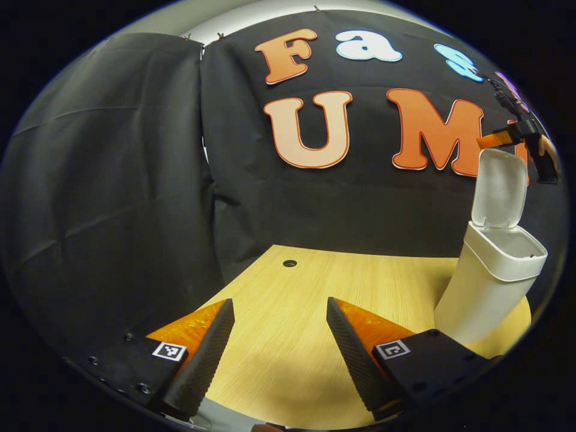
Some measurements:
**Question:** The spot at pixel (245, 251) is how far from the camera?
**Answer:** About 79.6 centimetres from the camera.

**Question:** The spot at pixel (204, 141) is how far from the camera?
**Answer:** About 61.3 centimetres from the camera.

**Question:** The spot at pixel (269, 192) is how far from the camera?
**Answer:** About 73.7 centimetres from the camera.

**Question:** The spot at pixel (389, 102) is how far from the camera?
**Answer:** About 45.0 centimetres from the camera.

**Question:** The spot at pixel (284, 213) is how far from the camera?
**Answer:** About 75.7 centimetres from the camera.

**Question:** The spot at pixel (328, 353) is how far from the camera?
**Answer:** About 28.9 centimetres from the camera.

